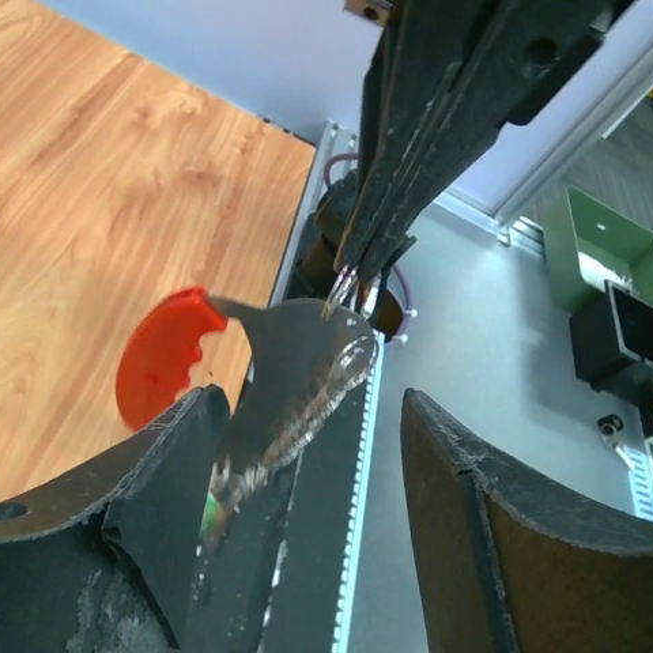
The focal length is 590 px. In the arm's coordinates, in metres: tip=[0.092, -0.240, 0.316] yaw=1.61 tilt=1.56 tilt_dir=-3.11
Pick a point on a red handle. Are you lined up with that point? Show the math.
Red handle: pixel (162, 350)
Going straight down, the gripper lands at: (267, 447)
Offset right in the image ≈ -0.030 m
Offset up in the image ≈ 0.052 m
Image right, in the arm's axes = (cos(yaw), sin(yaw)) = (cos(1.61), sin(1.61)) = (-0.039, 0.999)
Image up, in the arm's axes = (-sin(yaw), cos(yaw)) = (-0.999, -0.039)
Move = offset right × image right + offset up × image up = -0.030 × (-0.039, 0.999) + 0.052 × (-0.999, -0.039) = (-0.051, -0.032) m
New position = tip + move = (0.092, -0.240) + (-0.051, -0.032) = (0.041, -0.272) m
Distance to move = √((-0.051)² + (-0.032)²) = 0.060 m
Lined up (within 0.02 m)? 0.060 ≥ 0.02, so no
